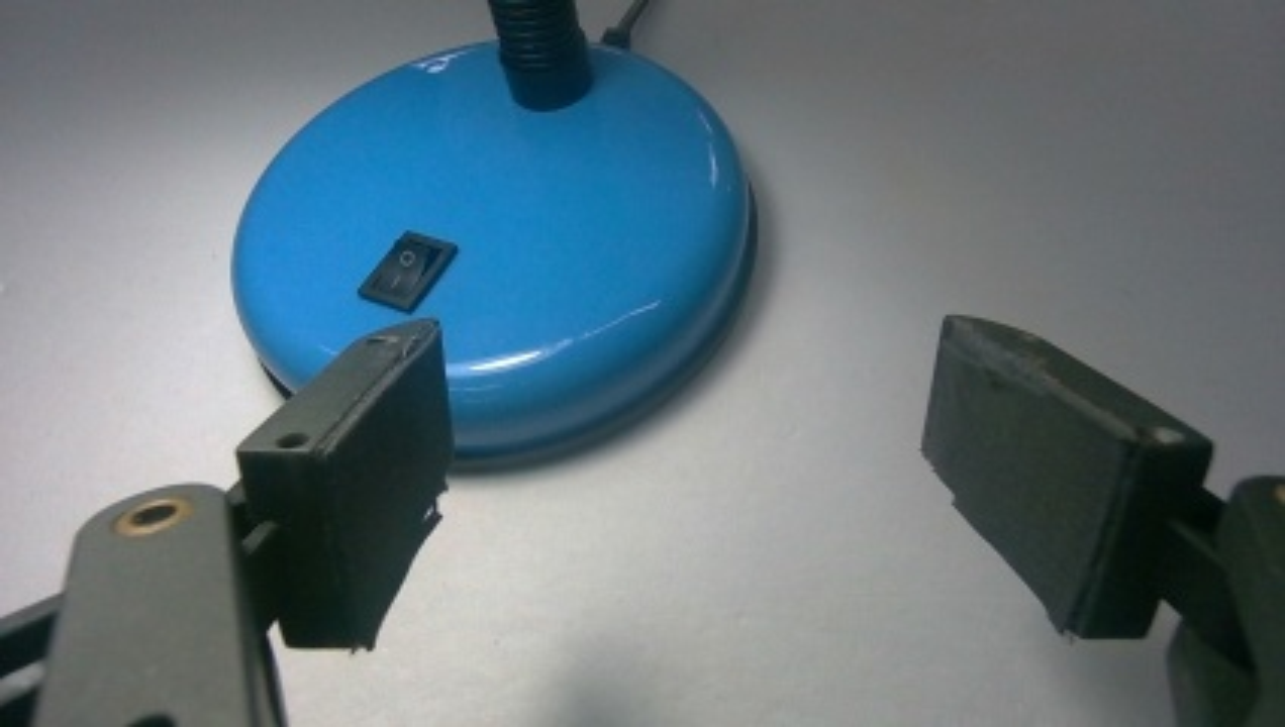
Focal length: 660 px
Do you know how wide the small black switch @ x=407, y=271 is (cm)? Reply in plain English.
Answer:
1.8 cm wide.
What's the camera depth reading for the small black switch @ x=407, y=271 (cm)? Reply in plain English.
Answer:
The small black switch @ x=407, y=271 sits about 15.4 cm away.
